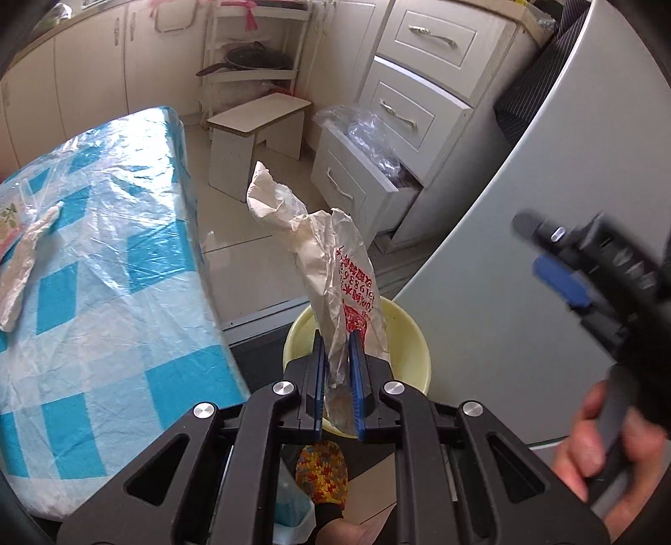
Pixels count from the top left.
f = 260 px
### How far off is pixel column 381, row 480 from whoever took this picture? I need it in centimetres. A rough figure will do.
43cm.

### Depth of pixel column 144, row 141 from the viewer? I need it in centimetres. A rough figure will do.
23cm.

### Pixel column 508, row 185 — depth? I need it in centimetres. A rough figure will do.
25cm.

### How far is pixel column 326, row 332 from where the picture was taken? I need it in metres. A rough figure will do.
0.11m.

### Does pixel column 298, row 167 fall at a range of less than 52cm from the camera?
No.

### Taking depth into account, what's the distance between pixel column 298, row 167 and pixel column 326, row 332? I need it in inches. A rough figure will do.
38in.

